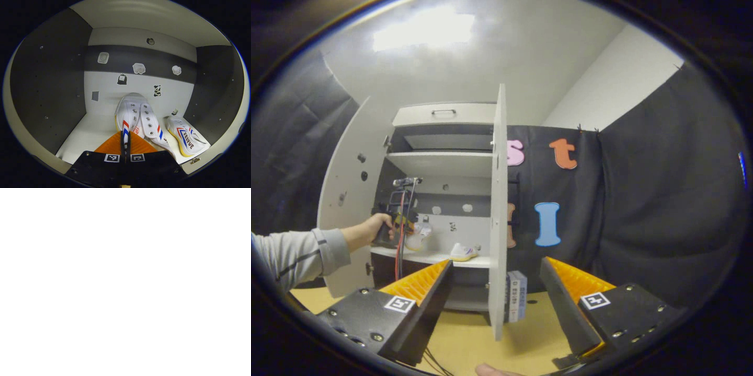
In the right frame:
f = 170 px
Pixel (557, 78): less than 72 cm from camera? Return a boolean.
False
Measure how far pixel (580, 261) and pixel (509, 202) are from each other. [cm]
Roughly 71.8 cm.
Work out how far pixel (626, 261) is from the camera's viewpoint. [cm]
Pixel (626, 261) sits about 74.3 cm away.
